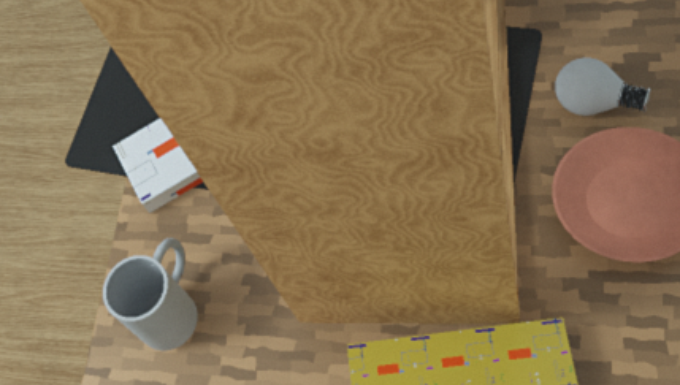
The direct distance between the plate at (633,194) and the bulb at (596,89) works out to 11 centimeters.
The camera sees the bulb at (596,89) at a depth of 102 centimeters.
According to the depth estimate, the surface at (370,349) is 98 centimeters from the camera.
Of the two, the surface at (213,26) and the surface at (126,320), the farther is the surface at (126,320).
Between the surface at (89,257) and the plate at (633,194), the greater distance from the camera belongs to the surface at (89,257).
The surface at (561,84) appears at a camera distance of 104 centimeters.
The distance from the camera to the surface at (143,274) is 102 centimeters.
